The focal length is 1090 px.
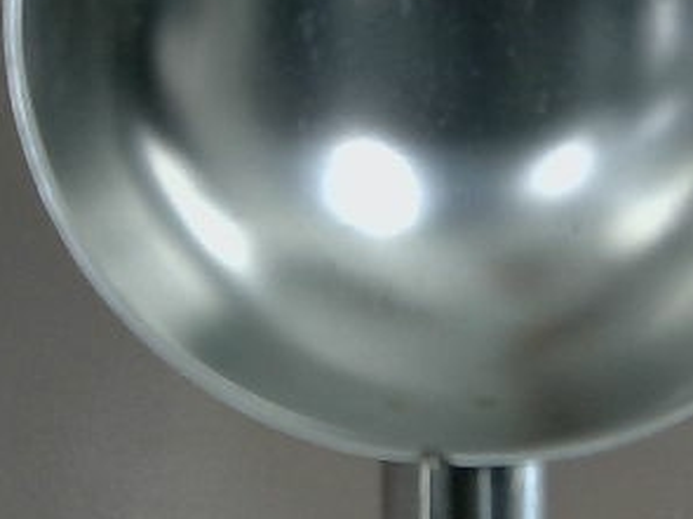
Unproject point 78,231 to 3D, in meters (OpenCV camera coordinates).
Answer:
(-0.024, -0.003, 0.098)

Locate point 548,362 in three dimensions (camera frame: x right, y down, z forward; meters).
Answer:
(0.018, 0.009, 0.098)

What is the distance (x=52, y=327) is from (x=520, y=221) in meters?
0.289

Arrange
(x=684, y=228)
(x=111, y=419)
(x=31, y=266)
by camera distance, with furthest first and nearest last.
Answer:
(x=111, y=419) > (x=31, y=266) > (x=684, y=228)

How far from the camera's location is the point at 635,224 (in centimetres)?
10.9

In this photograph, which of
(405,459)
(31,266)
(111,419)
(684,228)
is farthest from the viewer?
(111,419)

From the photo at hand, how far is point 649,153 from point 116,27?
0.056 m

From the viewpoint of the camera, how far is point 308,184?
0.356 feet

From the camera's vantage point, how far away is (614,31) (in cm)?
11.7

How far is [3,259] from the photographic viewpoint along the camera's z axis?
35.8 cm

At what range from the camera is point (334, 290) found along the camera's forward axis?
0.336 feet

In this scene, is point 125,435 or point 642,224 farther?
point 125,435

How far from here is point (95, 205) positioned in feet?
0.328

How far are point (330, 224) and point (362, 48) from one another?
2.1 centimetres

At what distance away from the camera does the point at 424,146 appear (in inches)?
4.42

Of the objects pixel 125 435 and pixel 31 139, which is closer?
pixel 31 139

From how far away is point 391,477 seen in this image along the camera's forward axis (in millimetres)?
91

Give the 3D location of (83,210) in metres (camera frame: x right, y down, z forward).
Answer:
(-0.024, -0.005, 0.099)

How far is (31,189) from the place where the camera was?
13.87 inches

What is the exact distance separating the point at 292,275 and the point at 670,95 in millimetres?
46

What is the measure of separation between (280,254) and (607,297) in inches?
1.23

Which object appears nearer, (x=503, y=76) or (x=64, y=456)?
(x=503, y=76)

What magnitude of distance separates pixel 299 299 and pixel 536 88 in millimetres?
36
